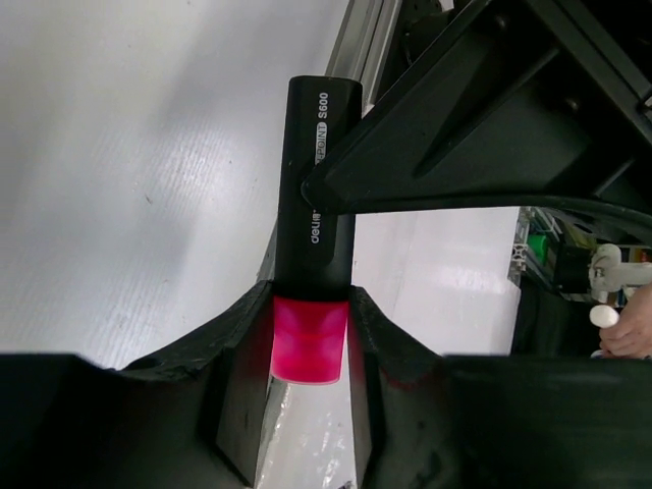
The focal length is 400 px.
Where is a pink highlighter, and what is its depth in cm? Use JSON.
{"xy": [313, 264], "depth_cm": 13.6}
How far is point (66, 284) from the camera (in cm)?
23.9
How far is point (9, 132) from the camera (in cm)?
21.6
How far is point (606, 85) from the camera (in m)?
0.102
